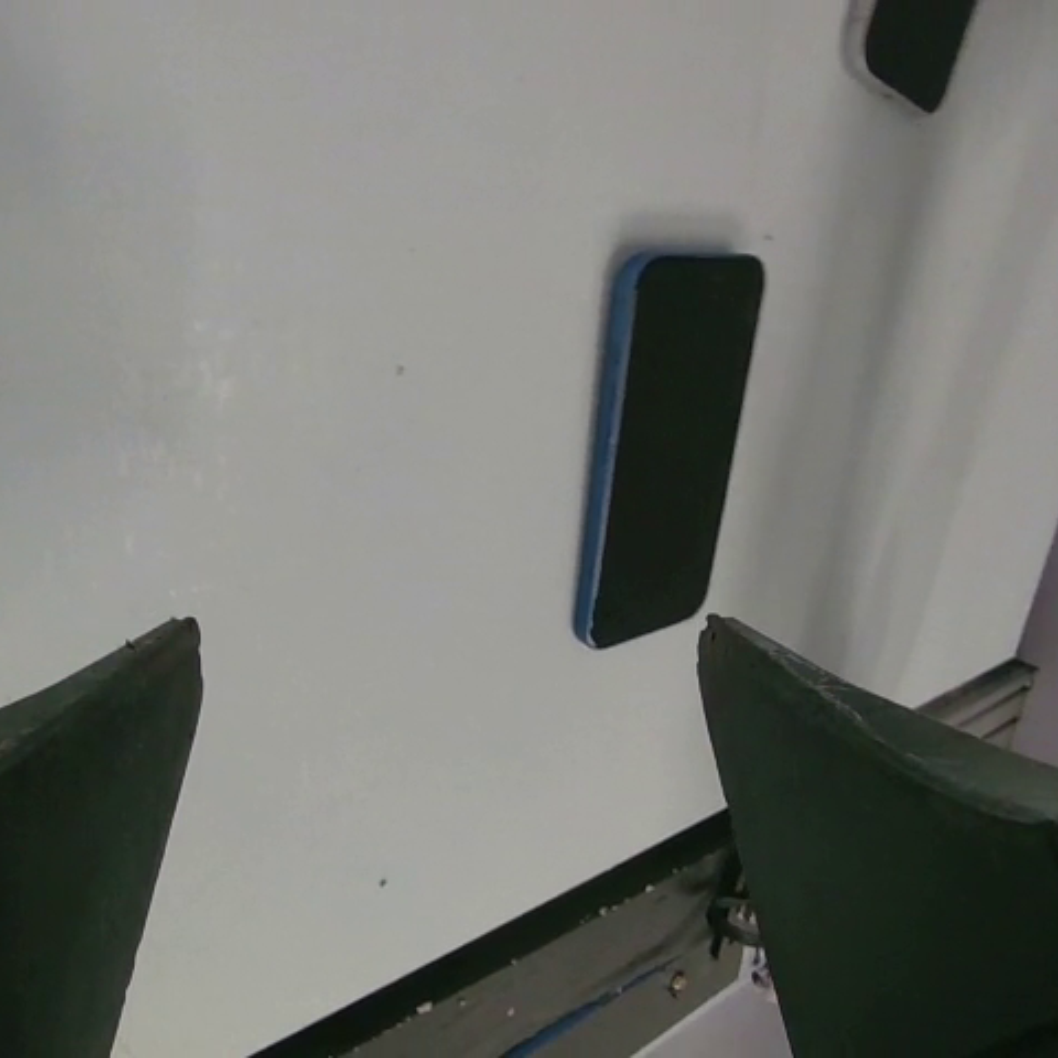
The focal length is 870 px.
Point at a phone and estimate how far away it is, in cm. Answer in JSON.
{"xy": [684, 309], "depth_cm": 29.4}
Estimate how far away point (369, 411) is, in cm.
24.2
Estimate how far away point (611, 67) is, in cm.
25.5
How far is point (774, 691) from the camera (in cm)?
11.4
